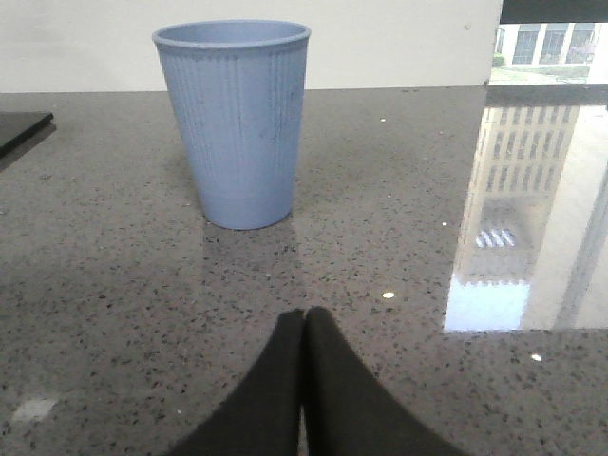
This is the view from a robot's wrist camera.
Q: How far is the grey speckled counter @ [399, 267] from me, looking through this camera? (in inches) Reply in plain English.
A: From the viewpoint of this photo, the grey speckled counter @ [399, 267] is 9.6 in away.
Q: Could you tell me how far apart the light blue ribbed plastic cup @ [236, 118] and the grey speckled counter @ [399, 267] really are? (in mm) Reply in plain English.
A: As the crow flies, the light blue ribbed plastic cup @ [236, 118] to the grey speckled counter @ [399, 267] is 114 mm.
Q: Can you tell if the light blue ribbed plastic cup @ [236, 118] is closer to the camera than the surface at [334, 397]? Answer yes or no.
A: no
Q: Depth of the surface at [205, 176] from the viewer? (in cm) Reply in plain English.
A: The distance between the lens and the surface at [205, 176] is 25.9 cm.
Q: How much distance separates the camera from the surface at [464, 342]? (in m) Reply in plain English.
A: From where the picture was taken, the surface at [464, 342] is about 0.198 m away.
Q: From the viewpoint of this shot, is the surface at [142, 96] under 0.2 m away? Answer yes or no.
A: no
